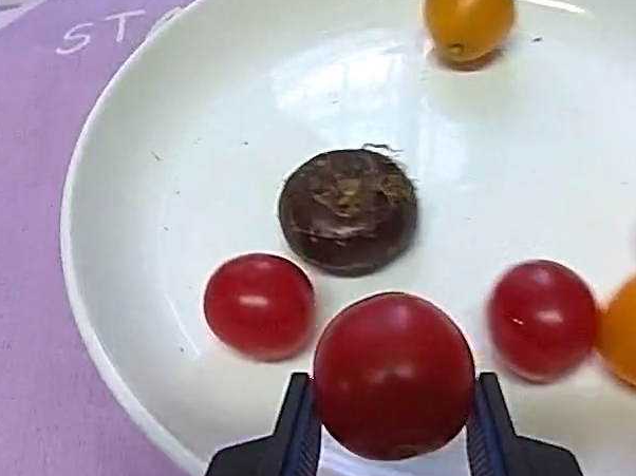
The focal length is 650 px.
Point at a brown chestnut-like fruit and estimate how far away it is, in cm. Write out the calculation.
Position in the image: (350, 204)
Opposite edges: (279, 220), (417, 206)
Apparent size = √((417 − 279)² + (220 − 206)²) = 139 px
Real size ≈ 4.1 cm
Depth = focal length × real size / apparent size = 650 × 4.1 / 139 = 19.2 cm
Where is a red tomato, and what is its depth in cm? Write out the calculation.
Position in the image: (391, 366)
Opposite edges: (370, 297), (415, 455)
Apparent size = √((415 − 370)² + (455 − 297)²) = 164 px
Real size ≈ 2.9 cm
Depth = focal length × real size / apparent size = 650 × 2.9 / 164 = 11.5 cm
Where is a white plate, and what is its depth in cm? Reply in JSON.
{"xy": [549, 152], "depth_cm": 23.3}
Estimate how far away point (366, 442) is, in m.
0.110
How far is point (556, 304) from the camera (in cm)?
16.2
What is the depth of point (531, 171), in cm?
22.8
